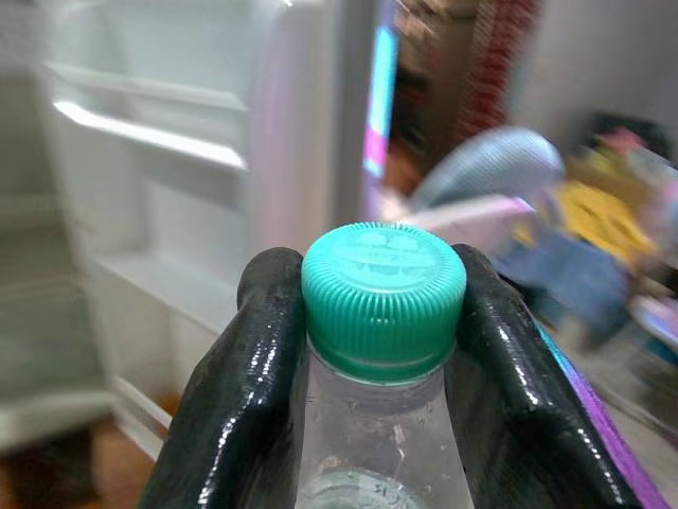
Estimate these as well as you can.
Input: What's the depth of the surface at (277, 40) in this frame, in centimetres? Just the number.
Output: 30.5
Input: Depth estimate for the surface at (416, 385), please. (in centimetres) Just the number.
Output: 8.0
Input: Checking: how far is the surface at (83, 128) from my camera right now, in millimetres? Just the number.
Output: 516
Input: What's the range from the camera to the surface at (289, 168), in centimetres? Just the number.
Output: 35.0
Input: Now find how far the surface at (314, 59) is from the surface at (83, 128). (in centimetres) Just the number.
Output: 34.5
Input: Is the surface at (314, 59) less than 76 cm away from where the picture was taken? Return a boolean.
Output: true
